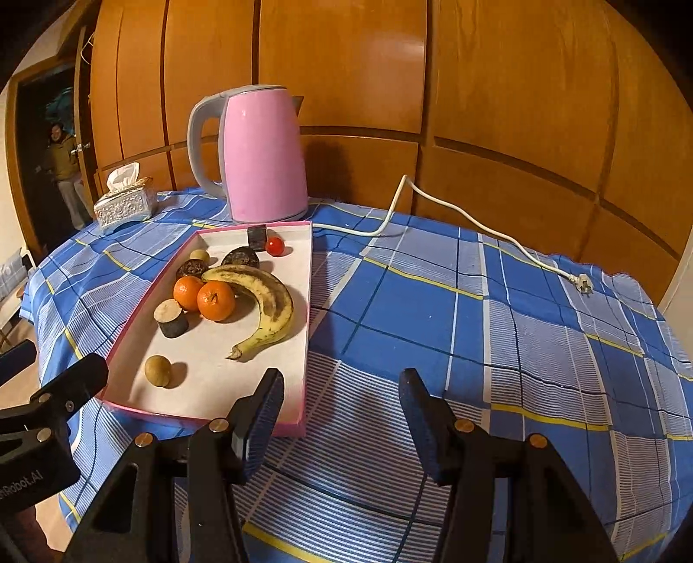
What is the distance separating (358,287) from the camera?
0.993 feet

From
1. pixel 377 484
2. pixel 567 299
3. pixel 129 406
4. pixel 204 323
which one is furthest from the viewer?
pixel 567 299

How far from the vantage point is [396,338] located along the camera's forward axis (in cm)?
24.8

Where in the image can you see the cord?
(476, 225)

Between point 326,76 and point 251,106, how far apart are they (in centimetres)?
20.5

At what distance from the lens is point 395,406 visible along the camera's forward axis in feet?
0.632

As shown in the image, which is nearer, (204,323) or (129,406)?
(129,406)

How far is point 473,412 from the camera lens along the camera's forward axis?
0.613ft

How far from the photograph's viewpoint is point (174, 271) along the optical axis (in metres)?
0.297

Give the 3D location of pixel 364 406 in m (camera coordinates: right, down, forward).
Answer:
(0.018, 0.079, 0.190)

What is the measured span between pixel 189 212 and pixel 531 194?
0.724 metres

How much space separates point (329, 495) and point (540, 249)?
567 mm

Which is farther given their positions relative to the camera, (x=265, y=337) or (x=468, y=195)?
(x=468, y=195)

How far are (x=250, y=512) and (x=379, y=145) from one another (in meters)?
0.561

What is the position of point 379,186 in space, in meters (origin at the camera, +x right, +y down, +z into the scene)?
(0.077, -0.235, 0.503)

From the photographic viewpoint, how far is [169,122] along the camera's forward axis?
547 mm

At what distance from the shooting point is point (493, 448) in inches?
2.57

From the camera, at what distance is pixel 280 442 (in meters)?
0.162
